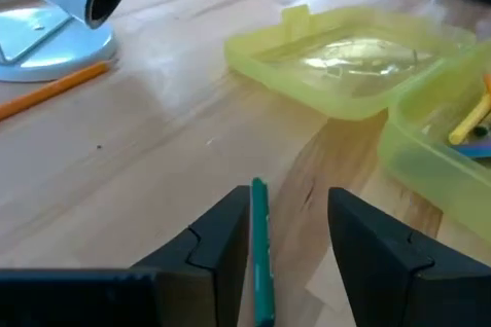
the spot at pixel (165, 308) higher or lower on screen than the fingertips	lower
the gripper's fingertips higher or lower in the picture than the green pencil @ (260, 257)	higher
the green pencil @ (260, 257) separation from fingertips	0.050 metres
